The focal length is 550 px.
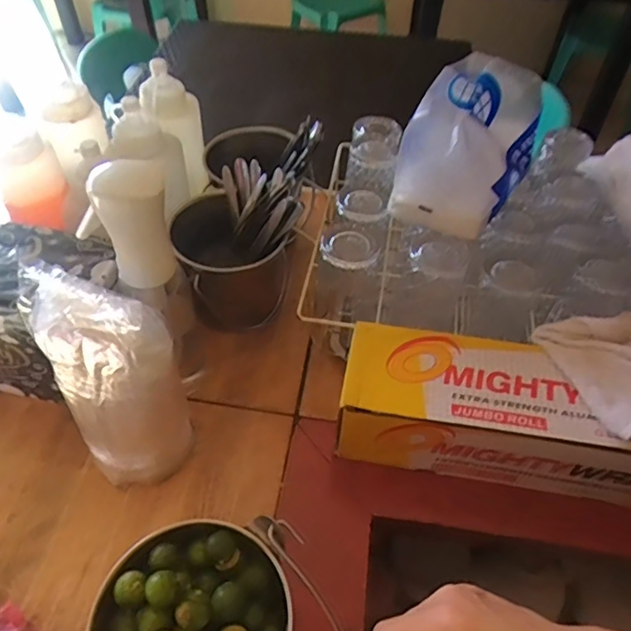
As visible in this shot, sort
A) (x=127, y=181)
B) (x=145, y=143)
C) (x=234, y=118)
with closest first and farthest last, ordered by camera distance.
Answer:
(x=127, y=181) → (x=145, y=143) → (x=234, y=118)

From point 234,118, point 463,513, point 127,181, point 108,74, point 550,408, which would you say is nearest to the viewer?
point 127,181

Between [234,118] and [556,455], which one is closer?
[556,455]

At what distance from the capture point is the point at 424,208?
1.798 feet

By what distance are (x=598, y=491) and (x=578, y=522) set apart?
0.125 feet

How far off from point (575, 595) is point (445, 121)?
937 millimetres

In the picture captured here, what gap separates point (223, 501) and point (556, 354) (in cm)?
36.2

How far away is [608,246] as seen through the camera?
592 mm

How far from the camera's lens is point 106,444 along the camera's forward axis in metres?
0.490

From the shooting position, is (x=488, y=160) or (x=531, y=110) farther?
(x=531, y=110)

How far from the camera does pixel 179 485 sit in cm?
55.5

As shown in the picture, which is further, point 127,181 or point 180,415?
point 180,415

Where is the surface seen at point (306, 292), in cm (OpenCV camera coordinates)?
(-1.0, -2.6, 61.8)

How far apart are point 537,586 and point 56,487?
35.34 inches

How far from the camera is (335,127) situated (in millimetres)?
1374

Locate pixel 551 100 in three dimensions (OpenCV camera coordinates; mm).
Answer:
(509, -463, 1176)

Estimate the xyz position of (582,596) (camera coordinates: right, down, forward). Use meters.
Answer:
(0.495, 0.521, 1.012)

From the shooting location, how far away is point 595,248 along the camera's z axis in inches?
23.19

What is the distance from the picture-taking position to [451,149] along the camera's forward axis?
0.505 metres

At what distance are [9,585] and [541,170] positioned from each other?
2.461 feet

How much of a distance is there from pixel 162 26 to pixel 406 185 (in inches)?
75.69

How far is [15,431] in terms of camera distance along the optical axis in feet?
1.917

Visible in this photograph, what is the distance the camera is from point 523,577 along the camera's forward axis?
1.030 m
